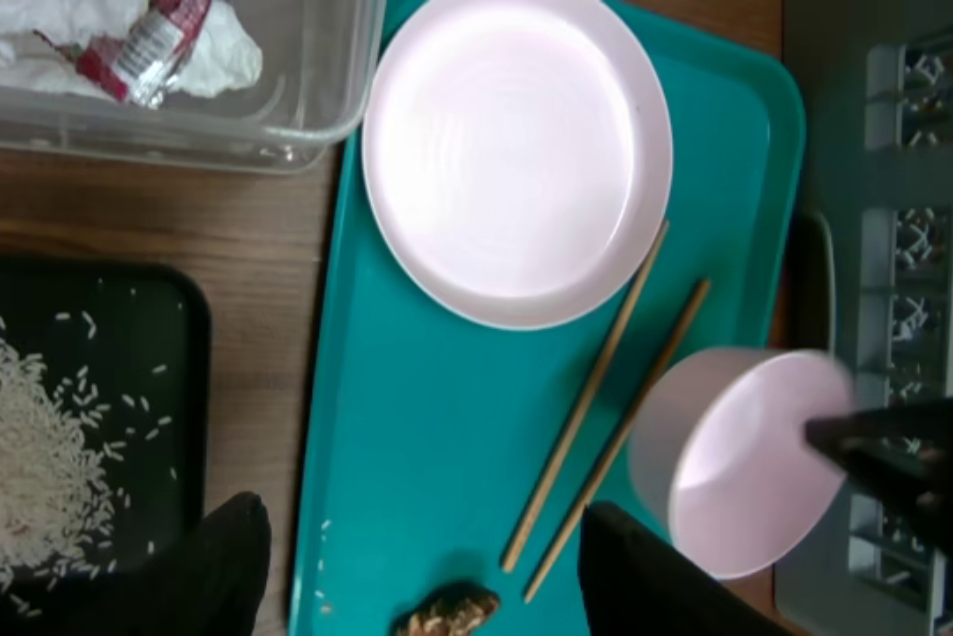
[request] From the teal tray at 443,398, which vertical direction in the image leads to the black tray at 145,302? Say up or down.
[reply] up
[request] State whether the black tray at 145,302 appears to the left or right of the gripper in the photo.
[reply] left
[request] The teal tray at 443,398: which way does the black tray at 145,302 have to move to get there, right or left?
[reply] right
